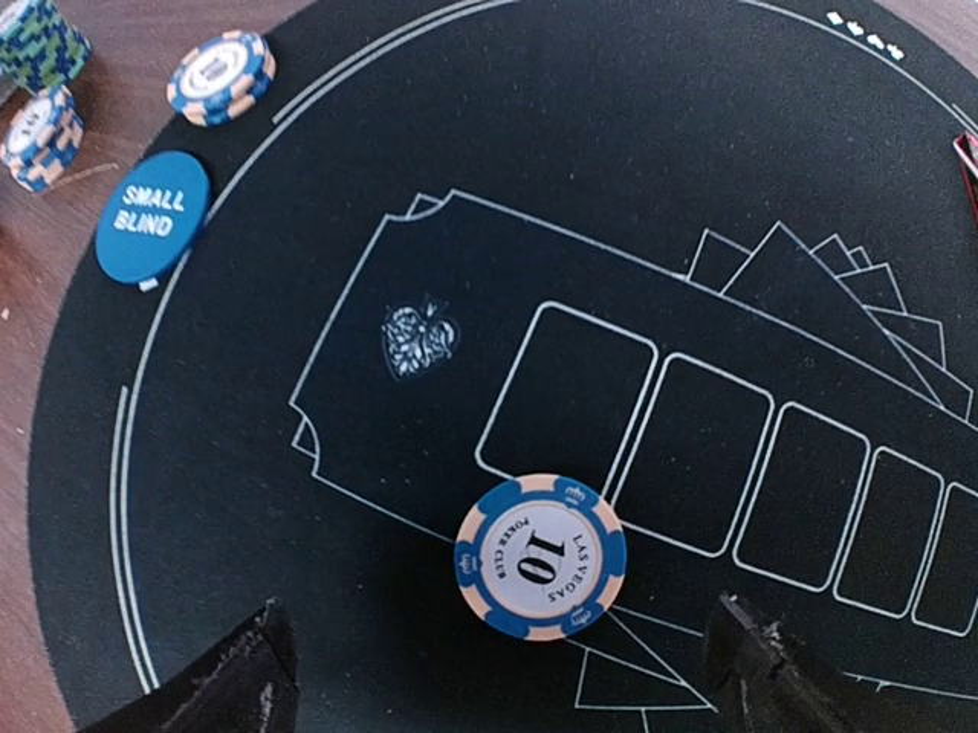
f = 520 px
Estimate how much forward motion is left before the fingertips come level with the blue button at (x=150, y=222).
Answer:
About 8.3 centimetres
How far is the blue button at (x=150, y=222) displaced sideways from the gripper fingers?
Answer:
11.5 centimetres to the left
